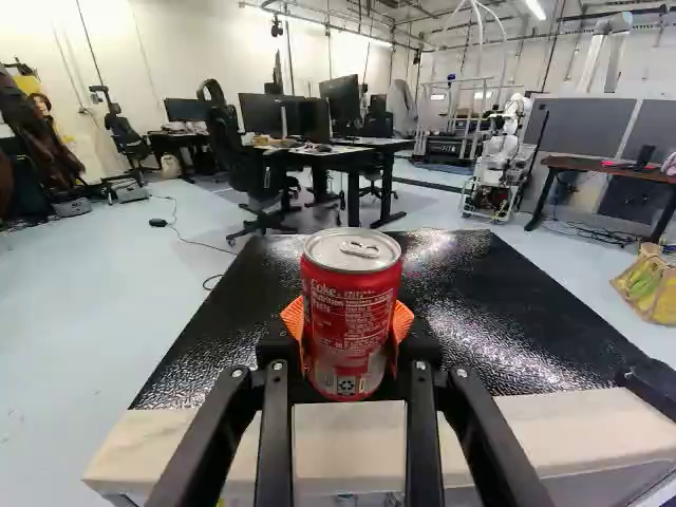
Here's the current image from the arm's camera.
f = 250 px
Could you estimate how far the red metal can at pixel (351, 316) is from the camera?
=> About 13.5 cm
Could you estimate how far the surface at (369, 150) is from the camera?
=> About 171.3 cm
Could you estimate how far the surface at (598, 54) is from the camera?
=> About 239.3 cm
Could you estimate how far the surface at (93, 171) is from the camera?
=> About 363.8 cm
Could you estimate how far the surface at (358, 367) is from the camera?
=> About 15.6 cm
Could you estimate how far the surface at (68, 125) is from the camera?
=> About 386.9 cm
